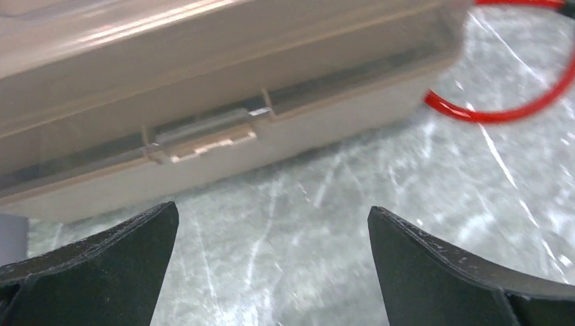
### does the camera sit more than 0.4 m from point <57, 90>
Nope.

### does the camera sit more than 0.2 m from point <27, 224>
Yep.

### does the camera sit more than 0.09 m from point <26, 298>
Nope.

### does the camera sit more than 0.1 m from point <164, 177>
Yep.

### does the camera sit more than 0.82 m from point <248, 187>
Nope.

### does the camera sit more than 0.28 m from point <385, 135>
Yep.

